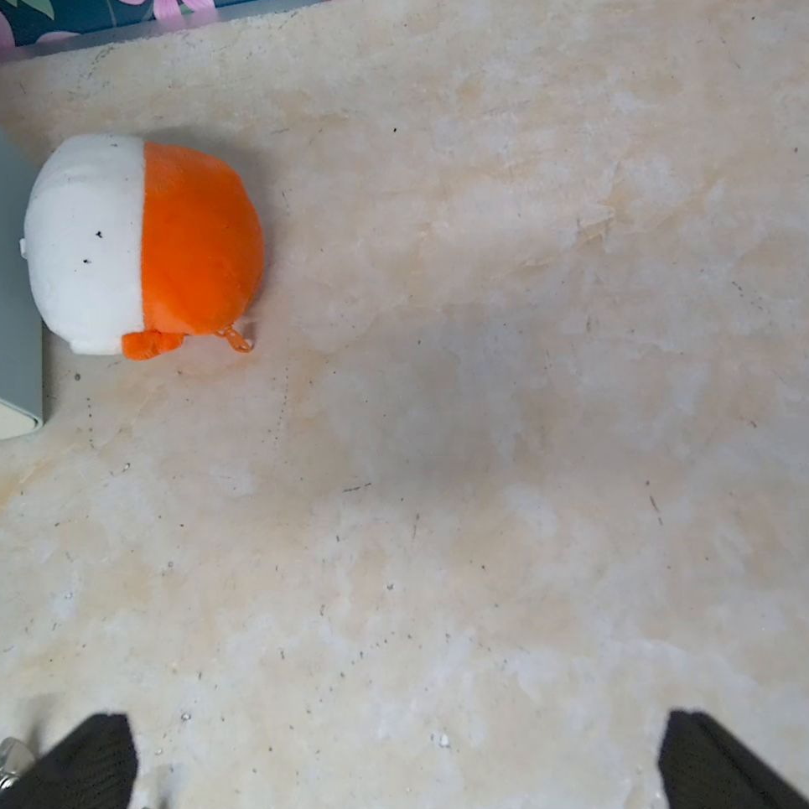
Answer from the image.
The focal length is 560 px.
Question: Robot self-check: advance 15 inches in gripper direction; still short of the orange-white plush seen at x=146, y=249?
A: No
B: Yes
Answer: A

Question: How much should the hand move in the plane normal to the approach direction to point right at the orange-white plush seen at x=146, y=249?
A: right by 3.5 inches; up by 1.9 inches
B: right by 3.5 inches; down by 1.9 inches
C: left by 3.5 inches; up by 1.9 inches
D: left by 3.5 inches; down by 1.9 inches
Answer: C

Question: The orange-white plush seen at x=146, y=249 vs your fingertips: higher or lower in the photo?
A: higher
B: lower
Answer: A

